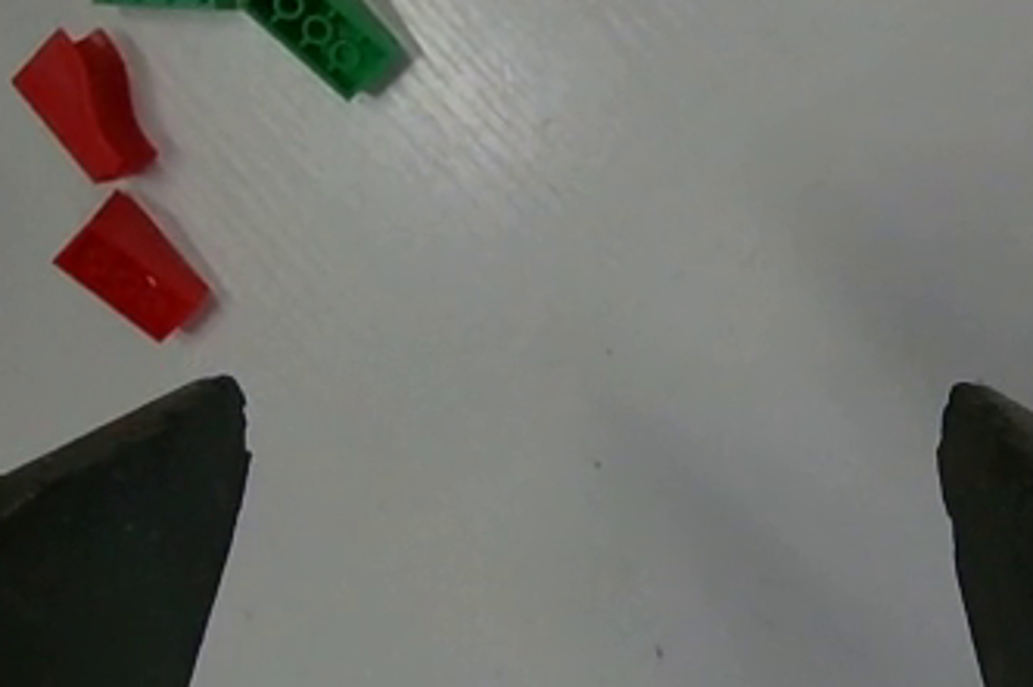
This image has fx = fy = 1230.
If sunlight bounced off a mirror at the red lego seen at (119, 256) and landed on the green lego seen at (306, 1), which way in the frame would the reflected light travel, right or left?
right
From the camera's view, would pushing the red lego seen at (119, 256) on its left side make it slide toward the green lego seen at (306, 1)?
yes
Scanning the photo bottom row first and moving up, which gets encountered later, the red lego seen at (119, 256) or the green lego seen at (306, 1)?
the green lego
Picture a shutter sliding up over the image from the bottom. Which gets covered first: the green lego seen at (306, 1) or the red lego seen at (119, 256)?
the red lego
